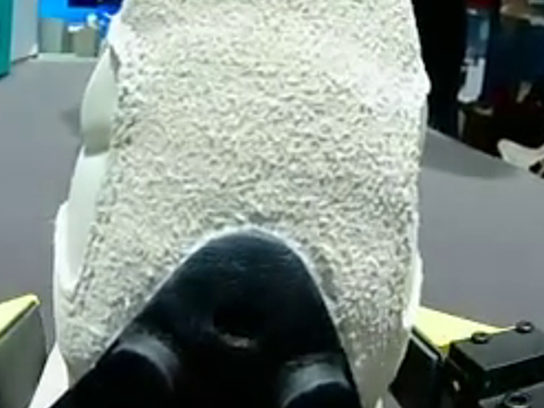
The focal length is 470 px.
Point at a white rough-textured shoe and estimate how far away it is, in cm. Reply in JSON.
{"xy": [241, 212], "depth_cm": 6.3}
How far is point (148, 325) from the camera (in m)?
0.06
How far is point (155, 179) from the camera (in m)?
0.07
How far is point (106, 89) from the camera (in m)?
0.07
